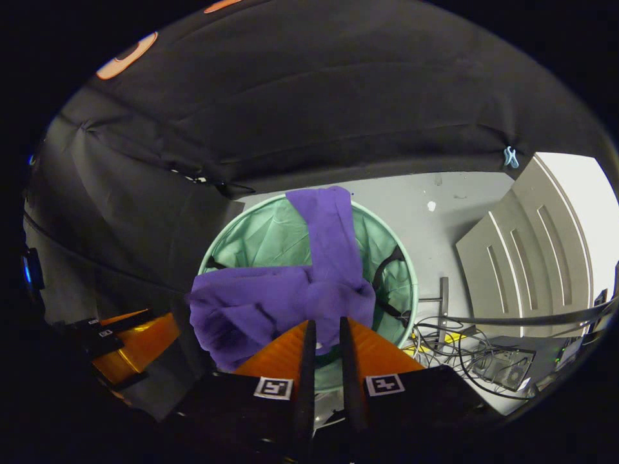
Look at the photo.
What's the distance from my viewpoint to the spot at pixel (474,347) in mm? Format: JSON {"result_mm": 550}
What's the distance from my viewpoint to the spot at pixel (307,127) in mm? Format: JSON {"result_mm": 733}
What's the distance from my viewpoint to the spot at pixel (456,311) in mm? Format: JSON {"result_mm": 670}
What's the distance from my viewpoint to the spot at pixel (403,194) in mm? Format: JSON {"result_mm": 977}
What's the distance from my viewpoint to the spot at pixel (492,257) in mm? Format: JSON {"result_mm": 441}
